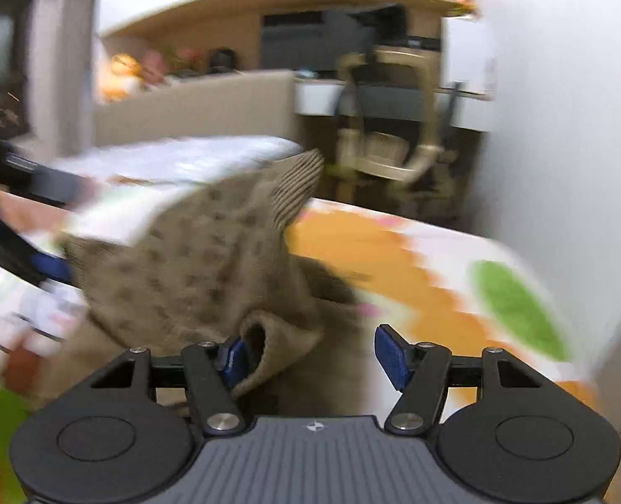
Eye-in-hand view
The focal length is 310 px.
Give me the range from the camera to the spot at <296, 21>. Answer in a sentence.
From the lens, the spot at <296, 21> is about 54.6 inches away.
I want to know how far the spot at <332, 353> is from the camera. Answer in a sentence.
From where the picture was taken, the spot at <332, 353> is about 6.8 inches away.
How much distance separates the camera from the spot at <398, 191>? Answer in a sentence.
The camera is separated from the spot at <398, 191> by 41.2 inches.
